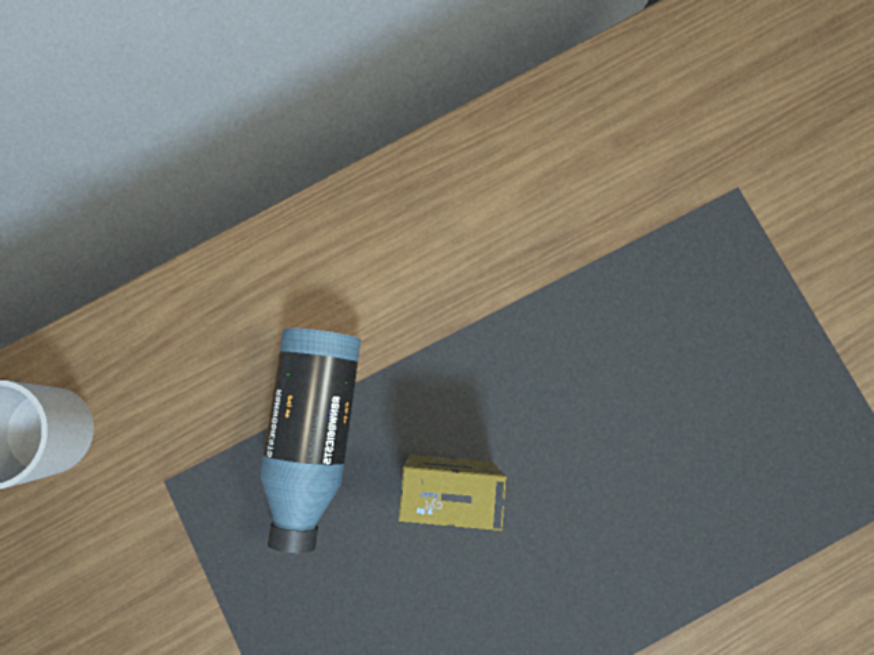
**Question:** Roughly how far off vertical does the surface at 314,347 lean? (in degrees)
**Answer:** 87 deg

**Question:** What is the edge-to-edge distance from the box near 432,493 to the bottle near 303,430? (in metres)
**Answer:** 0.041 m

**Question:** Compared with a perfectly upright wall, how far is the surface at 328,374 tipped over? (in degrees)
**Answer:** 62 deg

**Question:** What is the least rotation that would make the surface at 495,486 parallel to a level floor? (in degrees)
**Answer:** 0 deg

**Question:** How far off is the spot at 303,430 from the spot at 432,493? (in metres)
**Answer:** 0.091 m

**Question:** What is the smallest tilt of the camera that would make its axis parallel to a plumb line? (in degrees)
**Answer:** 7 deg

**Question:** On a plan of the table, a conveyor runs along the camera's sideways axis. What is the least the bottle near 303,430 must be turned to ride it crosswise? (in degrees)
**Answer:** 8 deg

